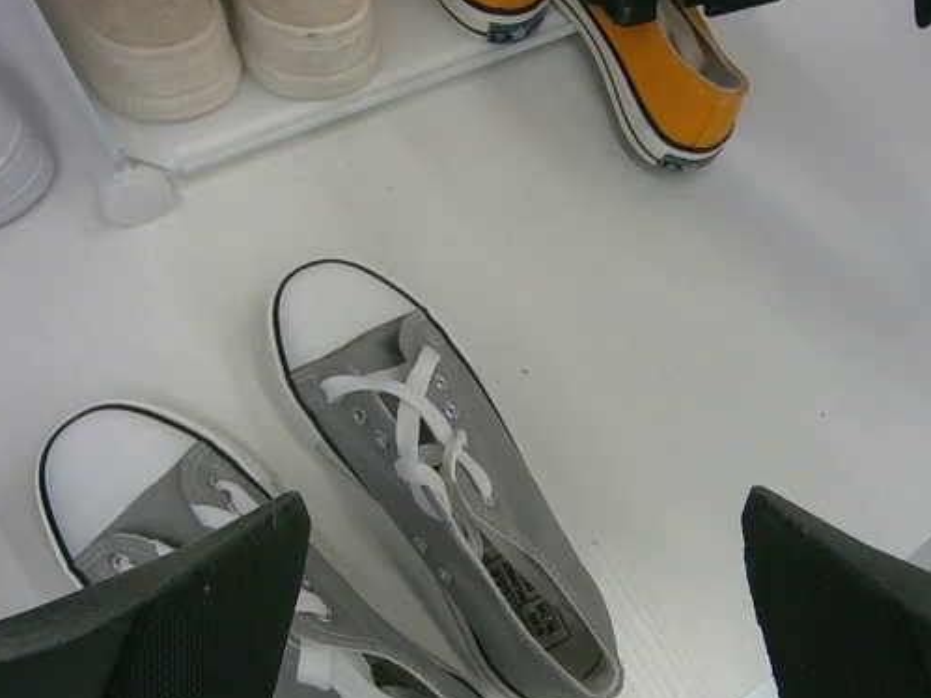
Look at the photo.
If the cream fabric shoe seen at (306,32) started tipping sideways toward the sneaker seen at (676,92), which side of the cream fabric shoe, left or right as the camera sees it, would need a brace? right
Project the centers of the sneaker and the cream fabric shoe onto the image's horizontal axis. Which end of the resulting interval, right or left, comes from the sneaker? right
